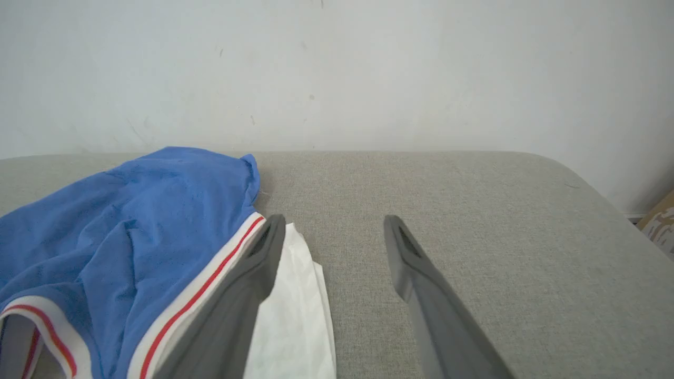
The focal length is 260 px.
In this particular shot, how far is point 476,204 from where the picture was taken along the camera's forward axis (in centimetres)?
32.1

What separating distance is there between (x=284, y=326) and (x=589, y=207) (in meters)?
0.40

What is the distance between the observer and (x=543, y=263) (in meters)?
0.25

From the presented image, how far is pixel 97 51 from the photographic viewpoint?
0.45m

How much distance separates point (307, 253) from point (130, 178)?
0.23 meters

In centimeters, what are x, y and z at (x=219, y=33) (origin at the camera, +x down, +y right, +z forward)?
(-26.0, -19.5, 43.2)

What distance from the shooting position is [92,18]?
415mm

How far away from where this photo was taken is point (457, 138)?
555 mm

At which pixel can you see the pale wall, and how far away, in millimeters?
(337, 68), 466 millimeters

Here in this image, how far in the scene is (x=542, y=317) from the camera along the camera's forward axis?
0.692ft

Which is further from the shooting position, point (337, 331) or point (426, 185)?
point (426, 185)

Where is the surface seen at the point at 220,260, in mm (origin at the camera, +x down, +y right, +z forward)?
(65, -103, 234)

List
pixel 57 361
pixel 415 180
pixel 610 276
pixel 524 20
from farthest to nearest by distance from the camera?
pixel 524 20, pixel 415 180, pixel 610 276, pixel 57 361

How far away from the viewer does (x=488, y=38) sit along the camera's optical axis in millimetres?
428

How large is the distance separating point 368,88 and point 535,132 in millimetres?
371

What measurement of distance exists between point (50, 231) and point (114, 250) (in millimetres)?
79

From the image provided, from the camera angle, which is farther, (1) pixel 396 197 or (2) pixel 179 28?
(2) pixel 179 28

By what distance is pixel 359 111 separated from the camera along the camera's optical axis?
0.52 m
